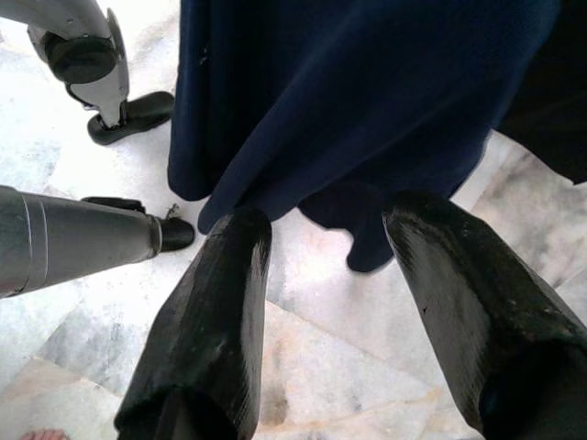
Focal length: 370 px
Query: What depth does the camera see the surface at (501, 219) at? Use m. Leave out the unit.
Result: 0.869
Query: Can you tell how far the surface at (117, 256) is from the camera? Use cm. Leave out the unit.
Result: 37.7
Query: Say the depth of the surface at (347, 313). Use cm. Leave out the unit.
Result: 79.0
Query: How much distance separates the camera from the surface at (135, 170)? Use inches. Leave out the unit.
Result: 29.6
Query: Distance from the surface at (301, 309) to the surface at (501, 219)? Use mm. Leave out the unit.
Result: 518
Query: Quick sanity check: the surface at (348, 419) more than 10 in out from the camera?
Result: yes
